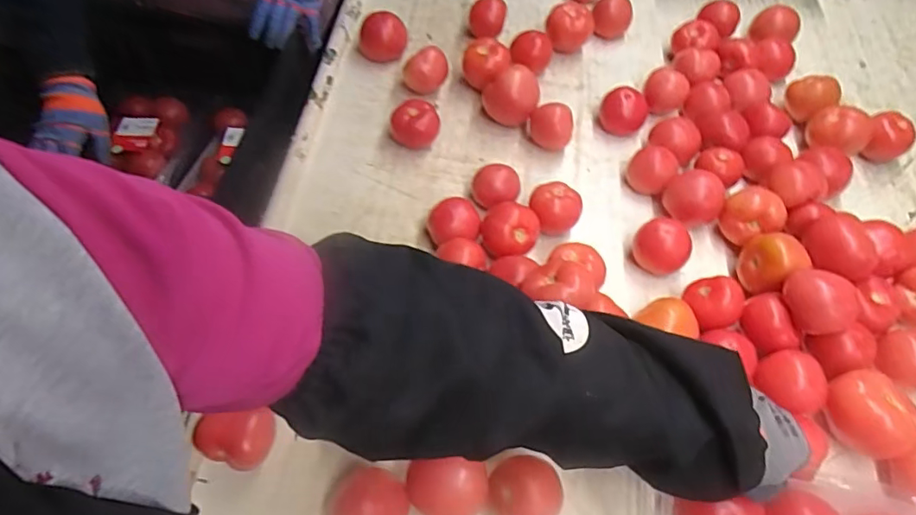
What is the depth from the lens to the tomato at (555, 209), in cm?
64.4
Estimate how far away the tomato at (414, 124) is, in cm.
70.7
